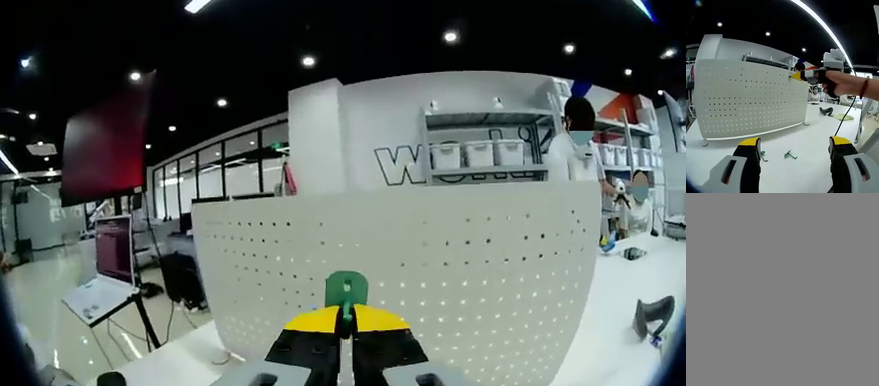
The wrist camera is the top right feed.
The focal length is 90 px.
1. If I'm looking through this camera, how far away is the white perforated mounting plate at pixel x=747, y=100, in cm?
37.9 centimeters
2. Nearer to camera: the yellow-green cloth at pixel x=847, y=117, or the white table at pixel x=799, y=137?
the white table
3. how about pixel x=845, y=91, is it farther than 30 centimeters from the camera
no
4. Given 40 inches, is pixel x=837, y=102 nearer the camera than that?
no
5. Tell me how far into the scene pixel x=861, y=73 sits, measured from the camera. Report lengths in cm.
352.9 centimeters
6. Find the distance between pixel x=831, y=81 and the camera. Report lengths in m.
0.215 meters
